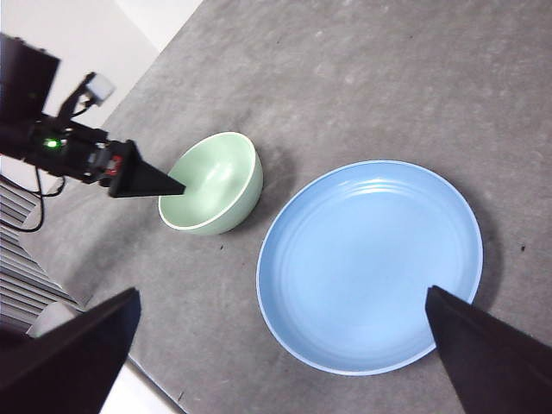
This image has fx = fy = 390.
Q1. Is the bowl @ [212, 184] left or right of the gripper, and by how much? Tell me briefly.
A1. 9.5 cm to the left, more or less.

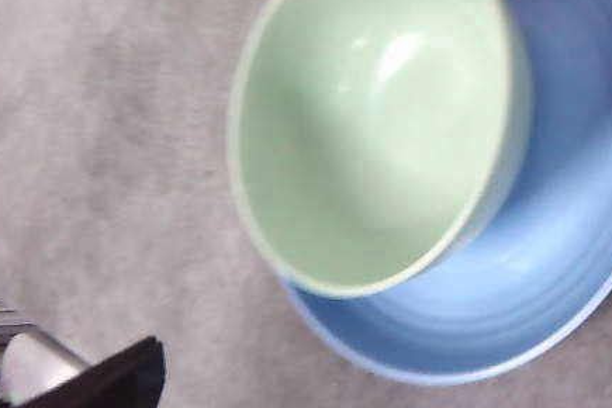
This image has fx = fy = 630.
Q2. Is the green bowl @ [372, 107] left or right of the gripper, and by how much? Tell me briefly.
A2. 1.2 cm to the left, more or less.

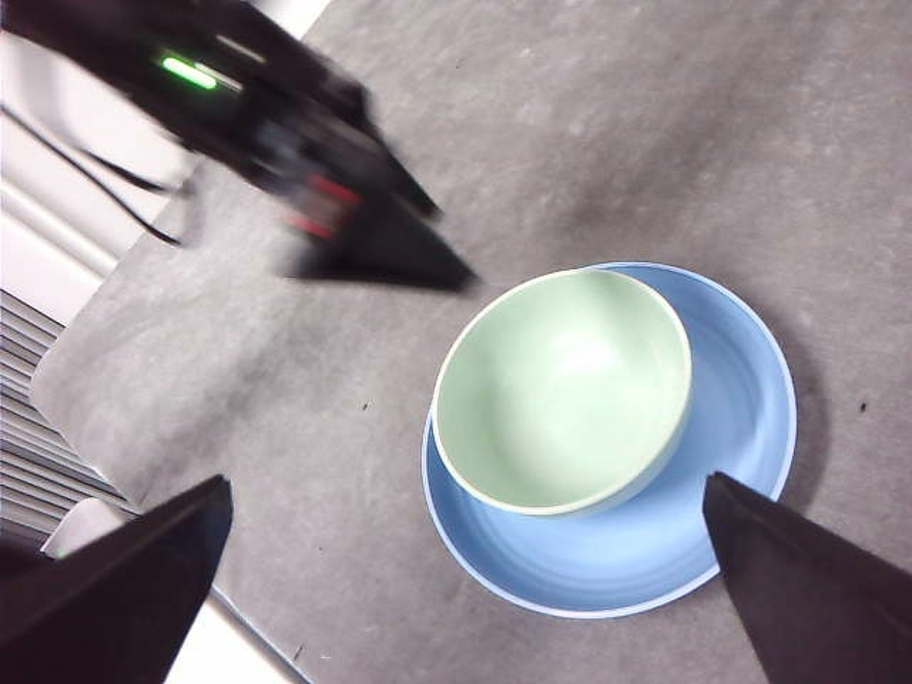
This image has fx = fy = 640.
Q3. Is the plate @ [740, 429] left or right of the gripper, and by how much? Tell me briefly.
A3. 13.4 cm to the right, more or less.

